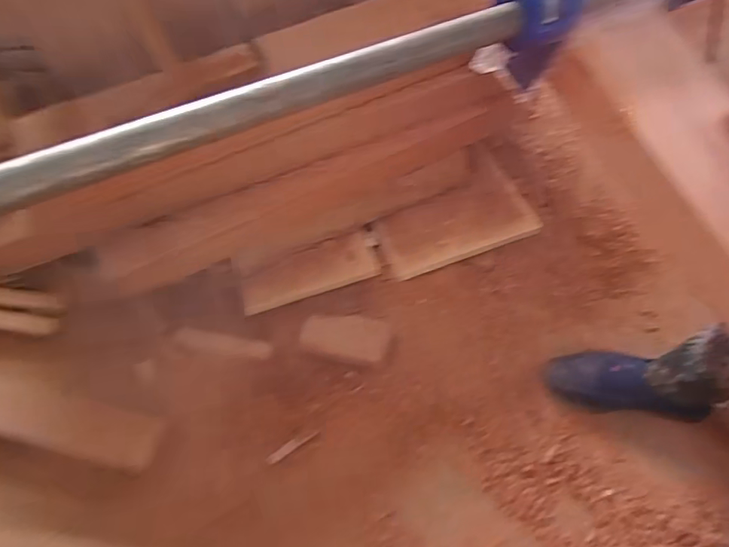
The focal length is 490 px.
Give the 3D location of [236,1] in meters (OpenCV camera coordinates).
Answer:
(-0.249, -0.534, 0.971)

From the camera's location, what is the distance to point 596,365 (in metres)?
0.777

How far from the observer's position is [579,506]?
0.705 meters

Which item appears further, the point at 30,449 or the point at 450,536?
the point at 30,449

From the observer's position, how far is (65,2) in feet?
2.771

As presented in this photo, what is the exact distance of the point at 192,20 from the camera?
3.155 ft

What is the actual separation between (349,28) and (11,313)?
0.795 m

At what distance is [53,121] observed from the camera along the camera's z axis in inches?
30.52

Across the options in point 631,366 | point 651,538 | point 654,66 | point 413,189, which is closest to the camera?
point 654,66

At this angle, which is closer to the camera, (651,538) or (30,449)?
(651,538)

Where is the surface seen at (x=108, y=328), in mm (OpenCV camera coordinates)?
(-461, 98, 904)

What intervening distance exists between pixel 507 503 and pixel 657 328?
41.0 centimetres

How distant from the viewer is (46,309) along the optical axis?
93.1 cm

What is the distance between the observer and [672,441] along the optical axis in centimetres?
74.9

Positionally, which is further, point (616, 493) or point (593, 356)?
point (593, 356)

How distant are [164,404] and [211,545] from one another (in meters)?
0.243

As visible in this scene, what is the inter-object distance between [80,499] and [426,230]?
0.726m

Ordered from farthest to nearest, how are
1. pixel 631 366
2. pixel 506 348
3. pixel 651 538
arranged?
pixel 506 348, pixel 631 366, pixel 651 538

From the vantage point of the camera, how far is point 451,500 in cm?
74.5

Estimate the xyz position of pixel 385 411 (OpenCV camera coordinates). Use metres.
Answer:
(0.037, 0.229, 0.811)

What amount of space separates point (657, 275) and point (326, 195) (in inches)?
25.13

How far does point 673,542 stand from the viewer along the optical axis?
2.173ft

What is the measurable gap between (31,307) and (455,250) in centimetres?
79.2
